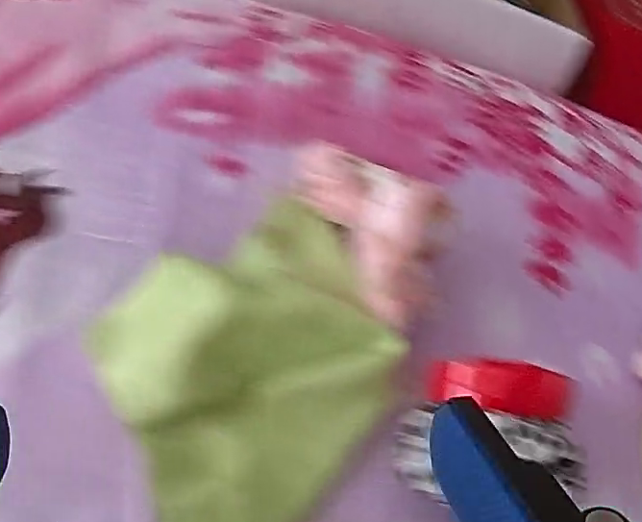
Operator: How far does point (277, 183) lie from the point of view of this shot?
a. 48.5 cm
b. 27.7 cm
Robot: b
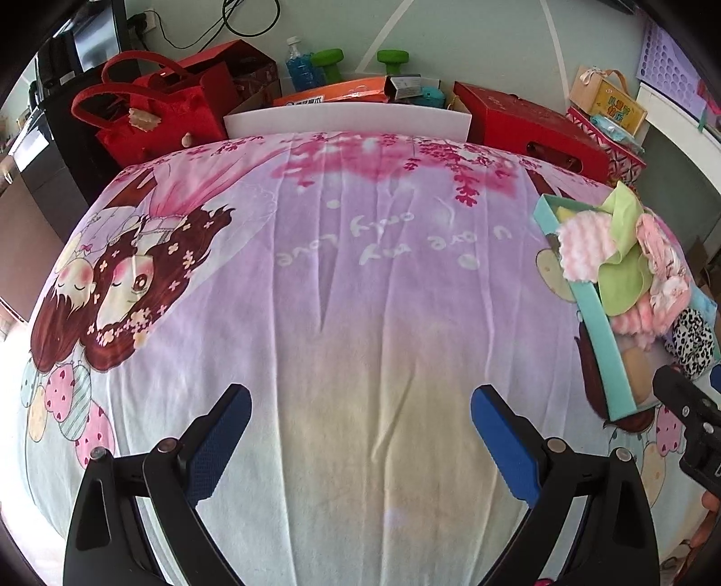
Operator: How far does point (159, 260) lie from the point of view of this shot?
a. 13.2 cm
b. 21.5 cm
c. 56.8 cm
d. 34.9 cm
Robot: b
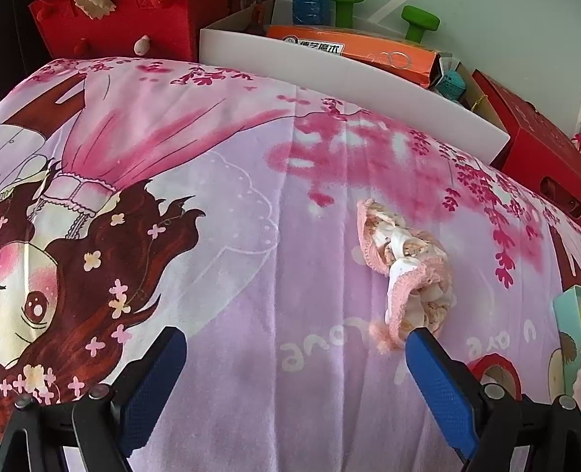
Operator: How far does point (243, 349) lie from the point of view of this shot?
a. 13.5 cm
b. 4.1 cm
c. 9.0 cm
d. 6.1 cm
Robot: a
